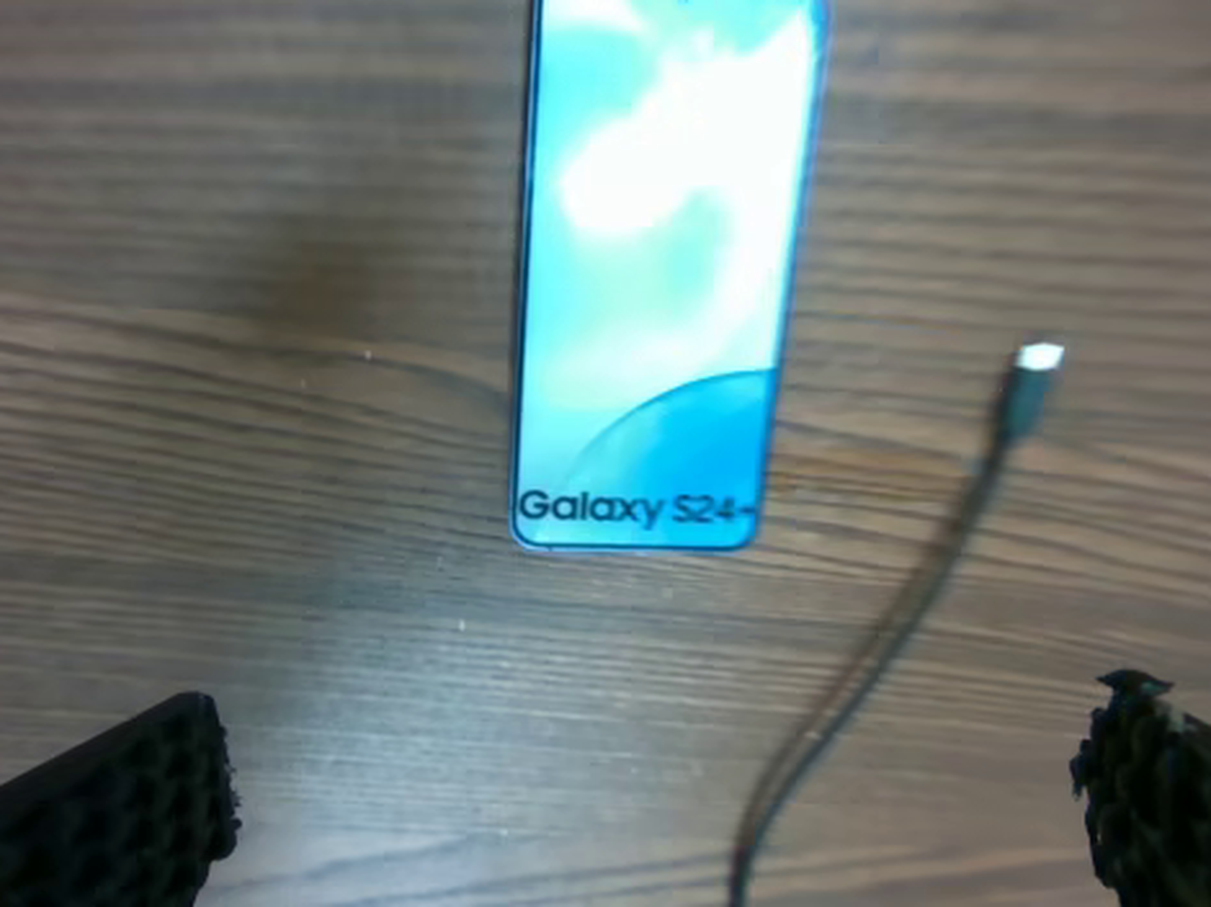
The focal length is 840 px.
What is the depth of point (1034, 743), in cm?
30.9
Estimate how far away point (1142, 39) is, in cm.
23.9
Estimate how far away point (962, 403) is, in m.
0.264
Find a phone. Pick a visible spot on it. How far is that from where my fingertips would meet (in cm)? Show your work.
Where the fingertips would meet: pixel (624, 741), depth ≈ 9.5 cm
Phone: pixel (678, 60), depth ≈ 21.3 cm
Forward = object depth - fingertip depth = 21.3 - 9.5 = 11.8 cm
Right of the fingertips ≈ 1.3 cm
Down from the fingertips ≈ -13.2 cm
Straight-line distance = √(forward² + right² + down²) = √(11.8² + 1.3² + (-13.2)²) = 17.8 cm
